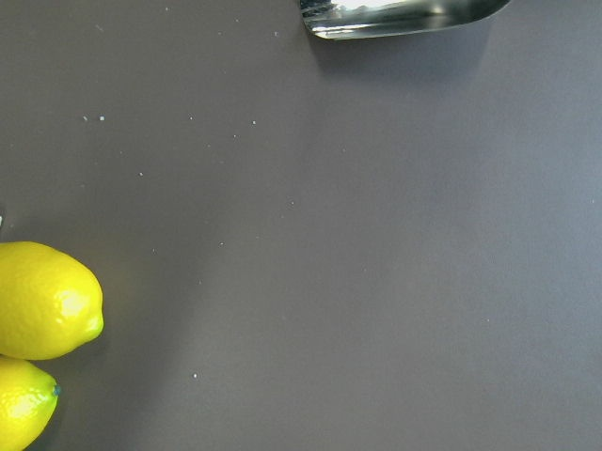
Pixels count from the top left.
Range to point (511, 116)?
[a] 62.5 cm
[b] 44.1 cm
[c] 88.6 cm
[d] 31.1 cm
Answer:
[d]
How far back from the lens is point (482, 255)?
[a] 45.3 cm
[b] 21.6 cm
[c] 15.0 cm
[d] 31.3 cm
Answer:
[d]
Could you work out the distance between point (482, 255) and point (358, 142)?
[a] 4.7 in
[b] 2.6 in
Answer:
[a]
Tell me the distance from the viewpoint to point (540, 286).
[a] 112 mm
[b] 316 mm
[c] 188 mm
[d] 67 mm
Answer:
[b]
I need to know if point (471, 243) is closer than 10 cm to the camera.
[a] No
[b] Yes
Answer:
[a]
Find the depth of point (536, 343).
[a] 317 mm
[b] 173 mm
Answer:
[a]
